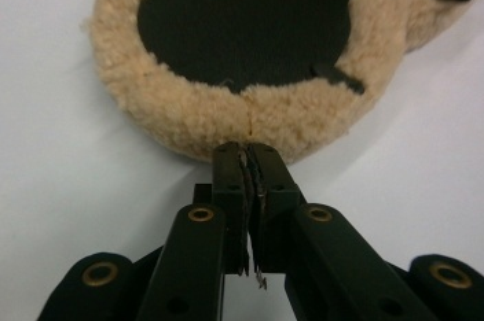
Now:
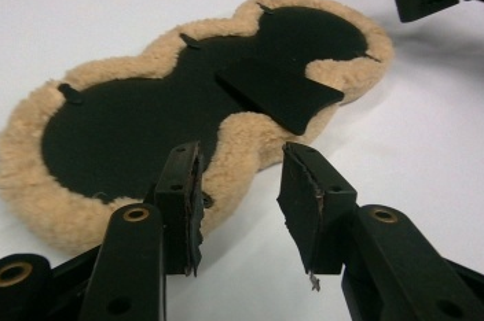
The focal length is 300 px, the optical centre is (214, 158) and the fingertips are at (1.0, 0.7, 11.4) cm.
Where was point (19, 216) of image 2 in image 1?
[139, 110]
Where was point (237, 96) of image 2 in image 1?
out of view
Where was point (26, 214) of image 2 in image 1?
[148, 107]
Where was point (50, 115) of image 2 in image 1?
out of view
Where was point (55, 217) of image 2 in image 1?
[183, 108]
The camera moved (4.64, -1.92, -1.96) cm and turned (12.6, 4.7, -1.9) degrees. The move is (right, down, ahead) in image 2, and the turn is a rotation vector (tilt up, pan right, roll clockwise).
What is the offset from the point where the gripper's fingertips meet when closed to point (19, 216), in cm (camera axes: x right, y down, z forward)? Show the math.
In image 1: (139, 110)
Lens distortion: small
Without the rotation = (139, 110) rotated by (-12.6, -4.7, 1.9) degrees = (114, 173)
Shift in x = 114 - 19 = 95 px
Pixels from centre = 114 - 214 = -100 px
Depth = (focal length * move right - pixels from centre * move ahead) / shift = (300 * 4.64 - (-100) * (-1.96)) / 95 = (1392 - 196) / 95 = 1196 / 95 = 12.6 cm
Right of the camera = (x - centre x) * depth / focal length = (19 - 214) * 12.6 / 300 = -8.2 cm
Down from the camera = (y - centre y) * depth / focal length = (216 - 158) * 12.6 / 300 = 2.4 cm
From the fingertips = (right, down, depth) - fingertips = (-8.2, 2.4, 12.6) - (1.0, 0.7, 11.4) = (-9.2, 1.7, 1.2) cm
Would the fingertips close on that exact spot? no
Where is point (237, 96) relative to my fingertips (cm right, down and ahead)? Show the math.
In image 1: out of view, so can't triangulate
Estimated depth ≈ 18.1 cm
Right of the camera = (x - centre x) * depth / focal length = (237 - 214) * 18.1 / 300 = 1.4 cm
Down from the camera = (y - centre y) * depth / focal length = (96 - 158) * 18.1 / 300 = -3.7 cm
From the fingertips = (right, down, depth) - fingertips = (1.4, -3.7, 18.1) - (1.0, 0.7, 11.4) = (0.4, -4.4, 6.7) cm
Would the fingertips close on that exact spot? no
